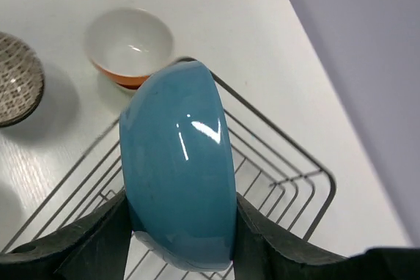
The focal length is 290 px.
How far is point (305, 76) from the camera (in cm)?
49.1
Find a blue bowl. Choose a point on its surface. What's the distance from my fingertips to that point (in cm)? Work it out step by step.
Where the fingertips would meet: at (180, 197), depth ≈ 14.9 cm
Blue bowl: at (179, 164), depth ≈ 11.7 cm
Ahead = object depth - fingertip depth = 11.7 - 14.9 = -3.2 cm
Right of the fingertips ≈ 0.0 cm
Down from the fingertips ≈ -1.7 cm
Straight-line distance = √(ahead² + right² + down²) = √((-3.2)² + 0.0² + (-1.7)²) = 3.6 cm
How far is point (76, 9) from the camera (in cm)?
43.9
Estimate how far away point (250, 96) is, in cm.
46.8
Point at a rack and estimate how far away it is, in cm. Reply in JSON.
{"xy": [288, 186], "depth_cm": 45.7}
